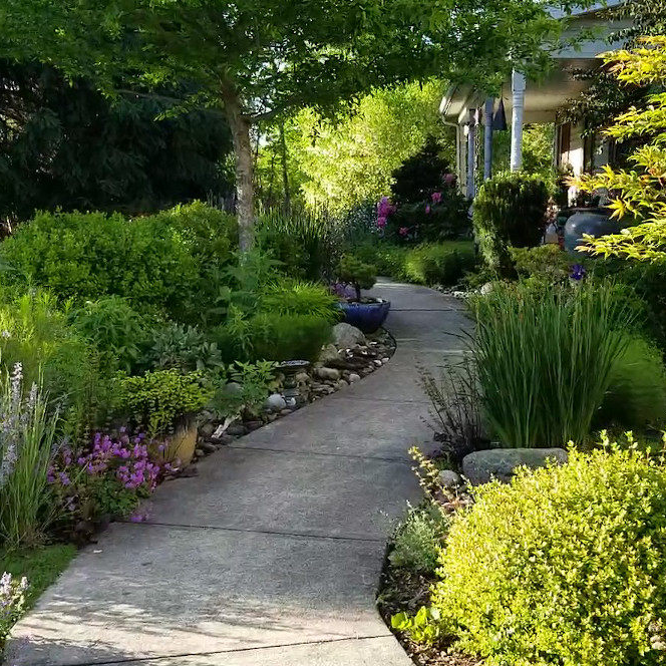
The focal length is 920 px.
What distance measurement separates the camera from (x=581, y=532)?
3.26m

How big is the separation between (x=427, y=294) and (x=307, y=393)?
6.98m

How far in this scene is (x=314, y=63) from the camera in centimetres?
944

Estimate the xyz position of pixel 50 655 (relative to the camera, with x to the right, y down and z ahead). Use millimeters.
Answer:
(-1058, 1210, 3429)

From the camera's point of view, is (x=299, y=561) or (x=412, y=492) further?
(x=412, y=492)

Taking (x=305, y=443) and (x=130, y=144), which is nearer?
(x=305, y=443)

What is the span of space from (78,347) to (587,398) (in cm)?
310

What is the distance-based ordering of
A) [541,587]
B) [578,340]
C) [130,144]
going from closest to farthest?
[541,587] < [578,340] < [130,144]

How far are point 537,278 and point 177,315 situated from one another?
313 cm

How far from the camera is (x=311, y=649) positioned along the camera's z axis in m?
3.47

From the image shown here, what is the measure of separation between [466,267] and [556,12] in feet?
14.1

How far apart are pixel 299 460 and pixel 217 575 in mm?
1841

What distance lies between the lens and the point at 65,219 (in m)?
8.04

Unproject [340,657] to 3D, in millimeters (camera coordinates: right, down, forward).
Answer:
(28, 1228, 3409)

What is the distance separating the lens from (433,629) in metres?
3.56

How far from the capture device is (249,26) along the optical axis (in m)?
8.70

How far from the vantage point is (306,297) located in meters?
8.35

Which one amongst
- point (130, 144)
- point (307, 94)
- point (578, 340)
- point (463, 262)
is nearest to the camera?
point (578, 340)

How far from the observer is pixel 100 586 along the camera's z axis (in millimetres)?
4104

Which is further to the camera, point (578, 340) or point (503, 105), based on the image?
point (503, 105)

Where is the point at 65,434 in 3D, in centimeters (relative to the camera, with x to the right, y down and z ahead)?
(-144, 55, 502)

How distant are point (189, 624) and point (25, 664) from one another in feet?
2.10

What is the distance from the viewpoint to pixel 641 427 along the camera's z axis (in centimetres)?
568
